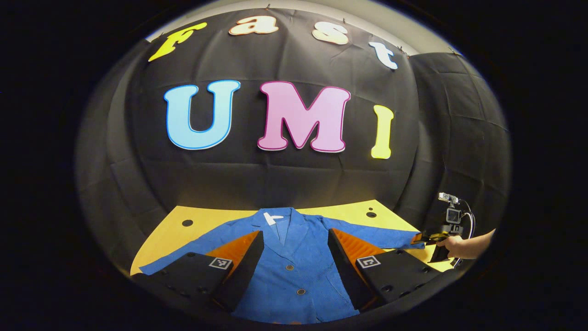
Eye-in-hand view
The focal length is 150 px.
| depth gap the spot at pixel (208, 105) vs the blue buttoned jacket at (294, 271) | 6.4 inches |
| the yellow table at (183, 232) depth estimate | 16.0 inches |
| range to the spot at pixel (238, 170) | 23.0 inches |
